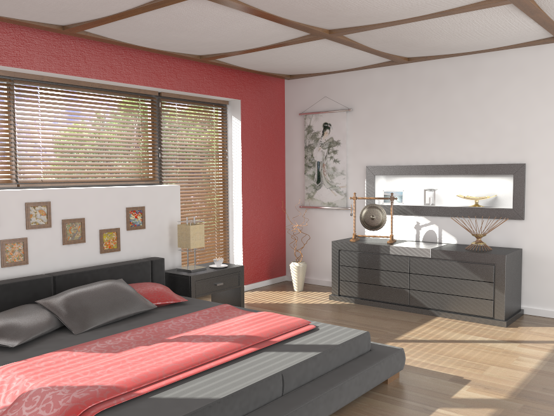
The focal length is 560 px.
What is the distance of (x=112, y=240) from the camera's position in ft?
15.5

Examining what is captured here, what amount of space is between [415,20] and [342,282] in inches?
107

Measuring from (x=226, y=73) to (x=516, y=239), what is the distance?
329 cm

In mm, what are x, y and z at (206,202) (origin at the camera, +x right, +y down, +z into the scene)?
(-756, -54, 6014)

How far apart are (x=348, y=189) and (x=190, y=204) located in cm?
175

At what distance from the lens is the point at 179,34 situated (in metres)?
4.12

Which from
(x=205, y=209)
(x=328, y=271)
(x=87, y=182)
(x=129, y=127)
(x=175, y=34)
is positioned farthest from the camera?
(x=328, y=271)

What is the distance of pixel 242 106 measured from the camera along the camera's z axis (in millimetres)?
6136

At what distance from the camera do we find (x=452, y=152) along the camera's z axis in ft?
18.2

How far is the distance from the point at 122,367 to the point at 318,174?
162 inches

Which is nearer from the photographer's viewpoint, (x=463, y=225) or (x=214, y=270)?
(x=214, y=270)

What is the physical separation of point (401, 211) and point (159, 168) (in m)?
2.51

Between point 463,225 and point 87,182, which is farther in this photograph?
point 463,225

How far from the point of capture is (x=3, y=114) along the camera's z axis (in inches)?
166

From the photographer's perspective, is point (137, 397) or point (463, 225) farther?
point (463, 225)

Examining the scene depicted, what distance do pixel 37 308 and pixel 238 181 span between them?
2987mm

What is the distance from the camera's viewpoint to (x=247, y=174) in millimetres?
6230

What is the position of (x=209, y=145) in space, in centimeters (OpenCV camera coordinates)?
(-72, -67, 600)

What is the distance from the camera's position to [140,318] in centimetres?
387

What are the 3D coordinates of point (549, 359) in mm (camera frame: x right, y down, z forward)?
(1888, 1048, 3952)

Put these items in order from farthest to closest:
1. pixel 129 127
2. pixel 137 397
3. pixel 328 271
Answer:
1. pixel 328 271
2. pixel 129 127
3. pixel 137 397

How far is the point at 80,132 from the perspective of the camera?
15.8 feet

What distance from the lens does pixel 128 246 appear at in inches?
191
